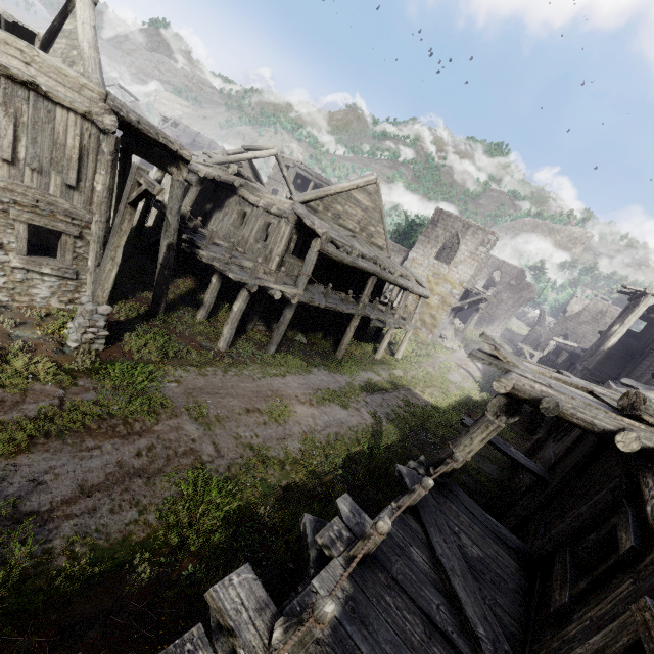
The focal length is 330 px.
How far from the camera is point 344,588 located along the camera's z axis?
397cm

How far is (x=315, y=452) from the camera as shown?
358 inches

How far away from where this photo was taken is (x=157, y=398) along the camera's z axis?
7898 millimetres

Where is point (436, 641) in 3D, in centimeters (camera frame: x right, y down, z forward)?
(130, 373, 388)

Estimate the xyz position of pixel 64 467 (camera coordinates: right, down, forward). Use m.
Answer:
(-4.38, 2.35, 5.46)

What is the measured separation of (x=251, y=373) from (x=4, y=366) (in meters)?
6.14

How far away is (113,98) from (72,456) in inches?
333

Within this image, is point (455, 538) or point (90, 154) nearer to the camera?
point (455, 538)

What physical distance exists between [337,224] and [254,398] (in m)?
10.3

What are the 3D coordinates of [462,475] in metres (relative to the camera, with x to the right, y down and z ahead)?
(5.02, 5.51, 12.12)

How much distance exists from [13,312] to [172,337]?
153 inches

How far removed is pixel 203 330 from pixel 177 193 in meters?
4.93

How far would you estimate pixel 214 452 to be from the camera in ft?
24.0

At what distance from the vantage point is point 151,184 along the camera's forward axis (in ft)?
22.3

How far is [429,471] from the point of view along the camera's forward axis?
22.5 ft

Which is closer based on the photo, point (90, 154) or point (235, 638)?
point (235, 638)

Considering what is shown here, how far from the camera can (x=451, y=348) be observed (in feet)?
108

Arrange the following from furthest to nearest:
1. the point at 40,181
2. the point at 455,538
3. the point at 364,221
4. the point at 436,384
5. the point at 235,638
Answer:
the point at 436,384, the point at 364,221, the point at 40,181, the point at 455,538, the point at 235,638

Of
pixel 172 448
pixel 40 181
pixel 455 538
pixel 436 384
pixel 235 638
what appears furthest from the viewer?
pixel 436 384

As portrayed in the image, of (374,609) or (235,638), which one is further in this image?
(374,609)

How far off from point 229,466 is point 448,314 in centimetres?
2753

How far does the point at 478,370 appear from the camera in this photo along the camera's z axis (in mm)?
29750

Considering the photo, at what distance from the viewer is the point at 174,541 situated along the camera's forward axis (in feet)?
17.3
